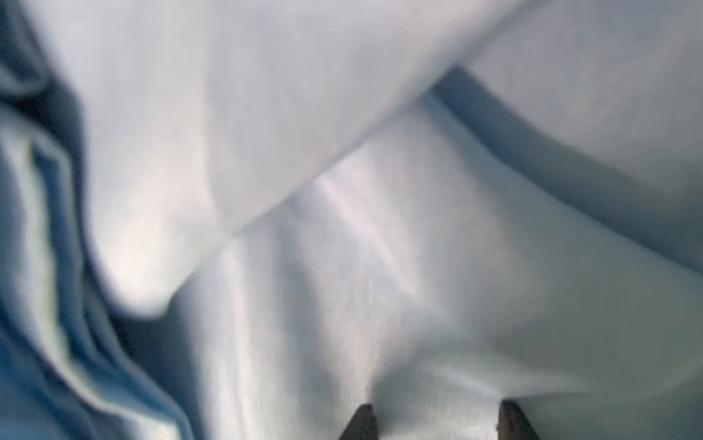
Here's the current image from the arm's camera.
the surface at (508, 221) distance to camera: 0.069 m
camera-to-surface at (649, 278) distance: 0.062 m
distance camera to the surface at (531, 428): 0.077 m
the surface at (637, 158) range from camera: 0.056 m
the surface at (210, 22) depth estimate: 0.068 m
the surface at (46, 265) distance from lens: 0.094 m
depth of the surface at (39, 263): 0.093 m
